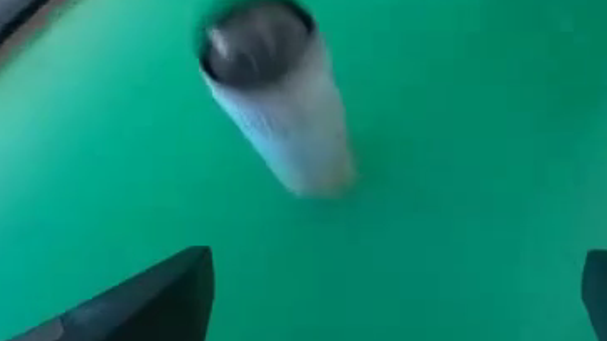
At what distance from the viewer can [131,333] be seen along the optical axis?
0.08 meters

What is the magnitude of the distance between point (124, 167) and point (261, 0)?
223 millimetres

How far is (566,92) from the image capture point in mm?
364

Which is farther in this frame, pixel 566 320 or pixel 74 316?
pixel 566 320

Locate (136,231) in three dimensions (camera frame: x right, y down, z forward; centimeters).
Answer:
(-11.9, 4.4, 39.9)

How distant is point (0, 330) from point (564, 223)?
0.39 m

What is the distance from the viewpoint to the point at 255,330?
1.182ft

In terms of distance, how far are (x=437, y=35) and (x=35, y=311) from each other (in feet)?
1.16

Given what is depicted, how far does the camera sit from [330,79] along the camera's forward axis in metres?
0.26

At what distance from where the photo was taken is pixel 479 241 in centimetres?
34.6

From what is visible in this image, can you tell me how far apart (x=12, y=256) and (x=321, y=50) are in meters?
0.30

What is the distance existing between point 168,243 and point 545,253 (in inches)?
10.10

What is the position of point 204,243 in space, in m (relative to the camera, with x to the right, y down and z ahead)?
(-0.068, 0.051, 0.386)

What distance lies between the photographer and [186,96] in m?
0.42

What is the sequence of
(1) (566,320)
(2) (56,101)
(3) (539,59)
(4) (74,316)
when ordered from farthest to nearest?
(2) (56,101)
(3) (539,59)
(1) (566,320)
(4) (74,316)

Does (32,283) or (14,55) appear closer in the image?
(32,283)

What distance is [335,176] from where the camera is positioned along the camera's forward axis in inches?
13.84

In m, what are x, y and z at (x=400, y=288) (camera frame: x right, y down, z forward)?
(0.064, 0.077, 0.348)

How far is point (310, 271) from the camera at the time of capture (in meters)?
0.36

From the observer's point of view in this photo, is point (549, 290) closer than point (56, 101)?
Yes

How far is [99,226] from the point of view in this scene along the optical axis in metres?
0.41

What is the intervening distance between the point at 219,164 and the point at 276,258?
8.3 centimetres

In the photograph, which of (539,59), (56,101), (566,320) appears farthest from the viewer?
(56,101)
